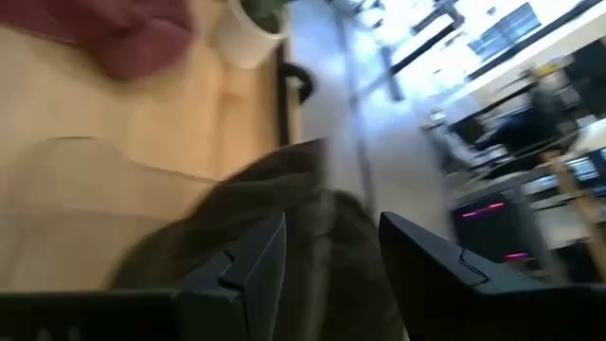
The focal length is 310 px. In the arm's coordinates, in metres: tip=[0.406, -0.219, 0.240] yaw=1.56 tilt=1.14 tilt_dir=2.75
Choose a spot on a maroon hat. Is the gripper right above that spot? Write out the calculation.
Maroon hat: pixel (133, 32)
Going straight down, the gripper lands at: (141, 324)
Offset right in the image ~ -0.108 m
Offset up in the image ~ 0.258 m
Image right, in the arm's axes = (cos(yaw), sin(yaw)) = (cos(1.56), sin(1.56)) = (0.011, 1.000)
Image up, in the arm's axes = (-sin(yaw), cos(yaw)) = (-1.000, 0.011)
Move = offset right * image right + offset up * image up = -0.108 * (0.011, 1.000) + 0.258 * (-1.000, 0.011) = (-0.259, -0.105) m
Goal = tip + move = (0.406, -0.219) + (-0.259, -0.105) = (0.147, -0.324) m
Distance to move = sqrt((-0.259)**2 + (-0.105)**2) = 0.279 m
Lined up (within 0.02 m)? 0.279 >= 0.02, so no
